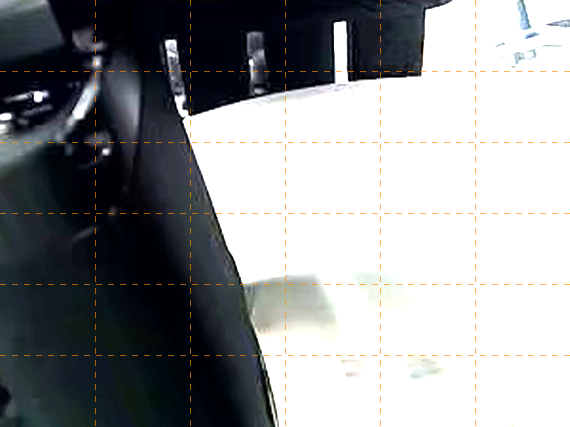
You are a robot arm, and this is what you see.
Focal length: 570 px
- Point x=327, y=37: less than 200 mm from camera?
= Yes.
